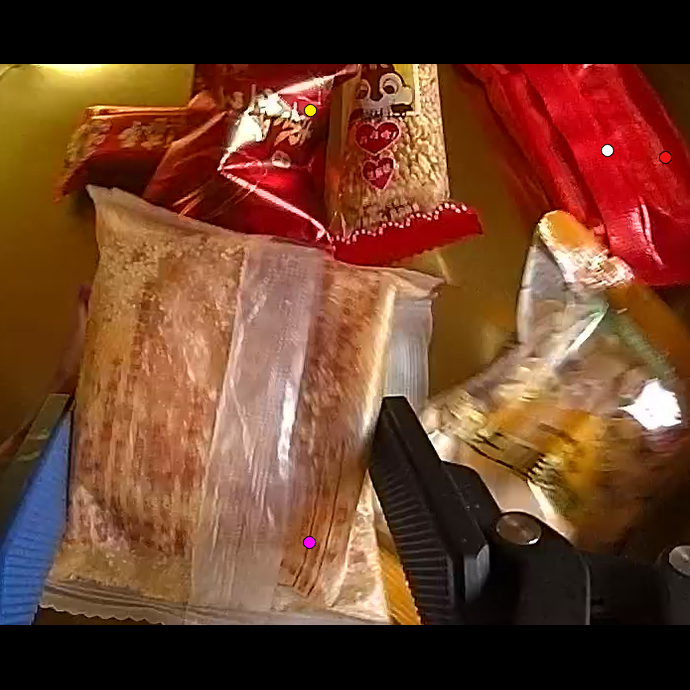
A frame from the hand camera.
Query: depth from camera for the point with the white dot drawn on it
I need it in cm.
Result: 16.6 centimetres.
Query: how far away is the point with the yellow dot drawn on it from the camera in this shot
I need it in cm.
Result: 15.9 centimetres.
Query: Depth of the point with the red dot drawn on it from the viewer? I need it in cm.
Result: 16.6 centimetres.
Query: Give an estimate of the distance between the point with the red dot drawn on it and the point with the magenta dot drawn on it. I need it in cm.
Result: 15.1 centimetres.
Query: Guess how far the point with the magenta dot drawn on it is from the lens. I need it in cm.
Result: 10.9 centimetres.
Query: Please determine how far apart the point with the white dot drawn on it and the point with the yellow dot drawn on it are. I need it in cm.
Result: 9.1 centimetres.
